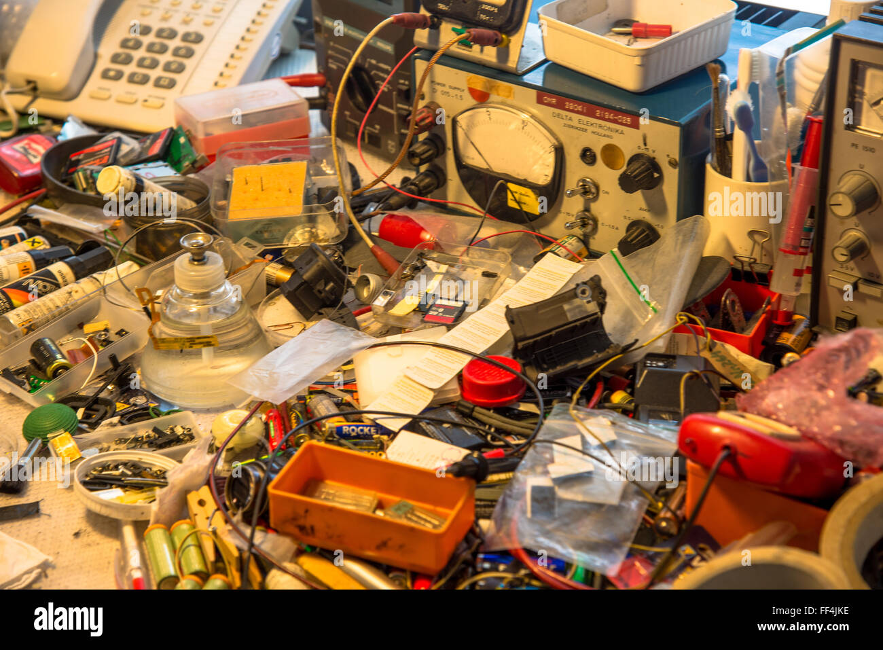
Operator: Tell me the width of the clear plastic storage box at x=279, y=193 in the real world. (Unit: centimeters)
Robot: The clear plastic storage box at x=279, y=193: about 12.2 cm.
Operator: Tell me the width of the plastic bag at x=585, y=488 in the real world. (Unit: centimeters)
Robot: The plastic bag at x=585, y=488: about 9.6 cm.
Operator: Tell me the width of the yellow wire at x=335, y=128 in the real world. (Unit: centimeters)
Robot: The yellow wire at x=335, y=128: about 0.5 cm.
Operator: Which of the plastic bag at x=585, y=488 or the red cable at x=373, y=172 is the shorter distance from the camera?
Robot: Going with the plastic bag.
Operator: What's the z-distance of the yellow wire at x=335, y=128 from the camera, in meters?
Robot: It's about 1.124 m away.
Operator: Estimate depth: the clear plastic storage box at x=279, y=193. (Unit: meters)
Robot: I'd say 1.139 m.
